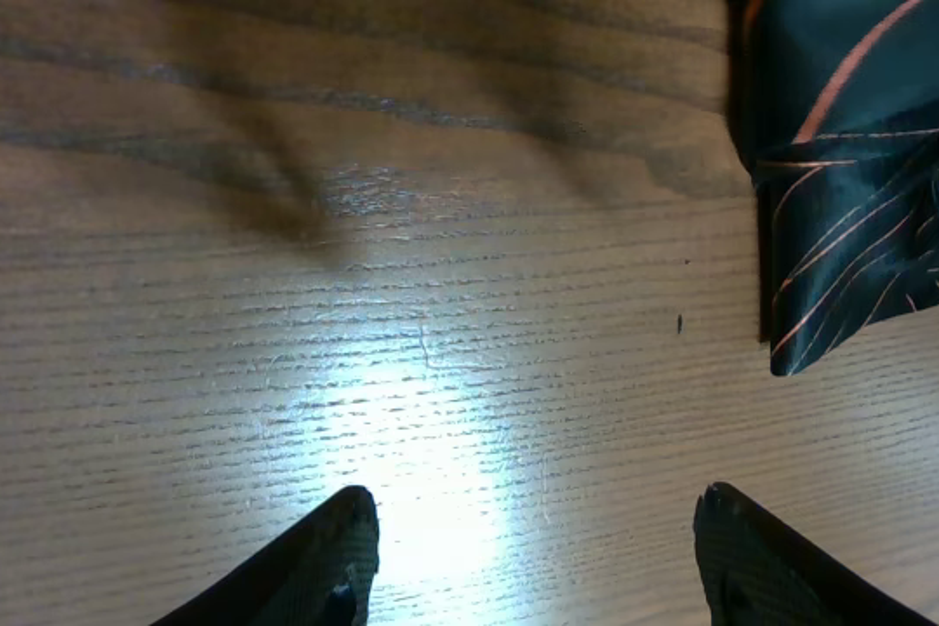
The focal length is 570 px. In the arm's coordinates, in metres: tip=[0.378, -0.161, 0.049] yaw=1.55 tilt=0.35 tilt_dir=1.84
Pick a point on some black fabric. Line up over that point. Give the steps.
Black fabric: pixel (910, 101)
Spot straight below the gripper: (461, 368)
Offset right in the picture ≈ 0.123 m
Offset up in the picture ≈ 0.068 m
Picture right, in the arm's axes = (cos(yaw), sin(yaw)) = (cos(1.55), sin(1.55)) = (0.021, 1.000)
Picture up, in the arm's axes = (-sin(yaw), cos(yaw)) = (-1.000, 0.021)
Move = offset right * picture right + offset up * picture up = 0.123 * (0.021, 1.000) + 0.068 * (-1.000, 0.021) = (-0.065, 0.124) m
New position = tip + move = (0.378, -0.161) + (-0.065, 0.124) = (0.313, -0.037) m
Distance to move = sqrt((-0.065)^2 + 0.124^2) = 0.140 m
Already lined up (within 0.02 m)? 0.140 >= 0.02, so no
